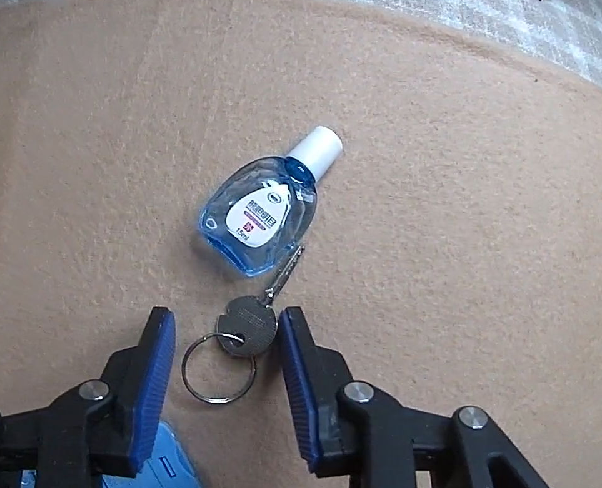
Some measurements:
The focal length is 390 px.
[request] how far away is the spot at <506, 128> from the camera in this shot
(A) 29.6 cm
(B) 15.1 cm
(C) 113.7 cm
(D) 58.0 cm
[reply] B
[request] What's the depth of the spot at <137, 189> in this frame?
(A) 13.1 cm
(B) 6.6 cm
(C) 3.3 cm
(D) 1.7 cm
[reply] A
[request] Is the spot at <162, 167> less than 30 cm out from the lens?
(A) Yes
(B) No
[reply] A
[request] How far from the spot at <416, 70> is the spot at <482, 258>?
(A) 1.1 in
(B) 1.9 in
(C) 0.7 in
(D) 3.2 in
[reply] D
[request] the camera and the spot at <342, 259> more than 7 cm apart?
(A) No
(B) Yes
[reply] B
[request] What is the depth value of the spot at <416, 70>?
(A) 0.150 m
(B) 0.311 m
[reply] A
